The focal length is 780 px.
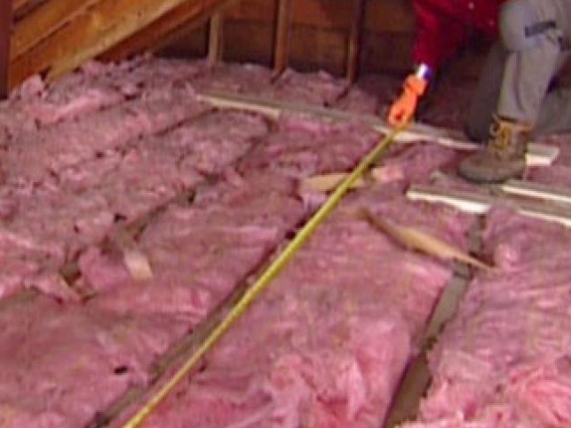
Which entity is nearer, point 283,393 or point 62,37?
point 283,393

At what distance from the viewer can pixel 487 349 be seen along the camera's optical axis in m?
1.62

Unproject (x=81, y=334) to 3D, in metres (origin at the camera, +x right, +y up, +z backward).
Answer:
(-0.43, -0.26, -1.62)

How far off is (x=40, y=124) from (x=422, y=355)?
1964 millimetres

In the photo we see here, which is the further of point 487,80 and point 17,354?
point 487,80

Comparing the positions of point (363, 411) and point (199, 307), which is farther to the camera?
point (199, 307)

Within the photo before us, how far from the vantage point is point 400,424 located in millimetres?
1395

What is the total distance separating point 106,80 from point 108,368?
7.70 ft

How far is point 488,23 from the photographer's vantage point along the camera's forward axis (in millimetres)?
2850

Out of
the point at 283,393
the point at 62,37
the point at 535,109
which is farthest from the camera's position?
the point at 62,37

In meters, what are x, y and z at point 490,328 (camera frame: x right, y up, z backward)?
(0.42, -0.24, -1.70)

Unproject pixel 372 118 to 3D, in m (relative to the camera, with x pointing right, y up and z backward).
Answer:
(0.35, 0.39, -3.21)

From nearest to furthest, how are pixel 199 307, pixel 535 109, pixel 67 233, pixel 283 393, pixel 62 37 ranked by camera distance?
pixel 283 393
pixel 199 307
pixel 67 233
pixel 535 109
pixel 62 37

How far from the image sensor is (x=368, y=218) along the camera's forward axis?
224 cm

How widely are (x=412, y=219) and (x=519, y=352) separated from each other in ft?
2.27

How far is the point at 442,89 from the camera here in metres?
3.70

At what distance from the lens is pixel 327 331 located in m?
1.62

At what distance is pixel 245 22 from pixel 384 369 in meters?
2.87

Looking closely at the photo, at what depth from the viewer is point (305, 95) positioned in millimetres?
3577

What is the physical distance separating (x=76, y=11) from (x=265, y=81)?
3.97ft

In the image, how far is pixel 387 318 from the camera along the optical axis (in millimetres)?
1683

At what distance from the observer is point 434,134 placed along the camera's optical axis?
3.05m

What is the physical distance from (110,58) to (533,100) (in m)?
2.19
